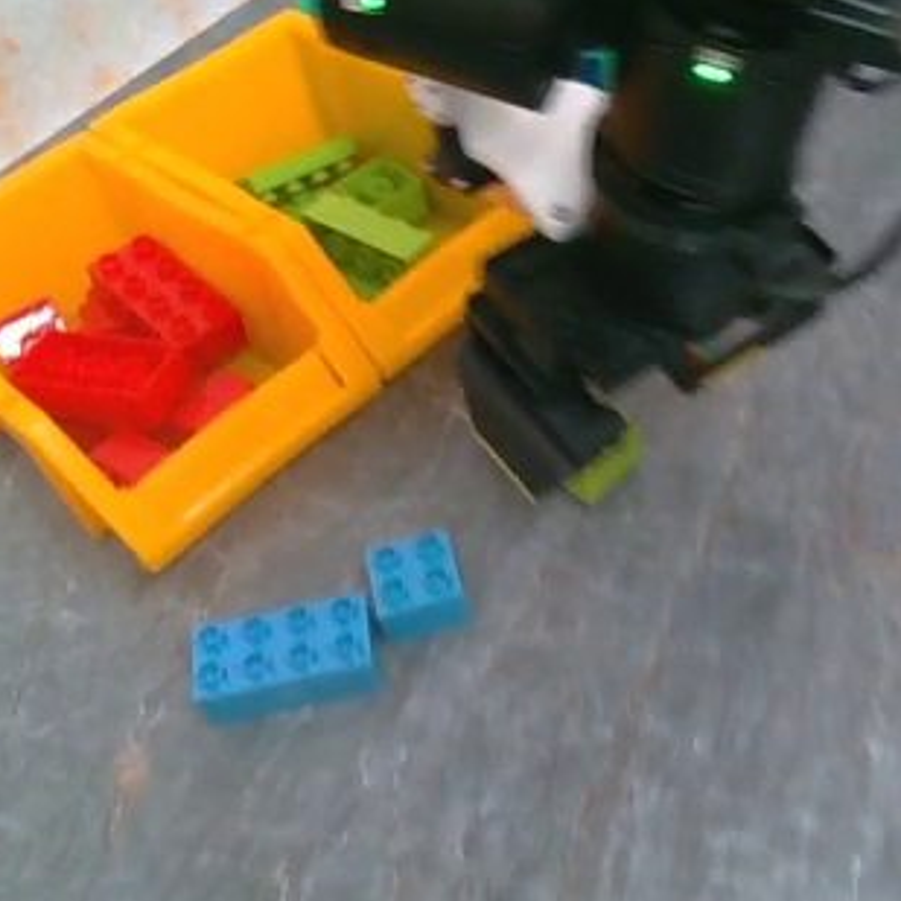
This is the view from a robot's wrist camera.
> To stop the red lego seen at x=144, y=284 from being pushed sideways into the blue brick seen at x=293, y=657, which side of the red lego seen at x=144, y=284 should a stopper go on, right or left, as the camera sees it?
Right
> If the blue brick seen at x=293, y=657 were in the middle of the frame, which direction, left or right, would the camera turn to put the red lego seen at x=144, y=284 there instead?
Left
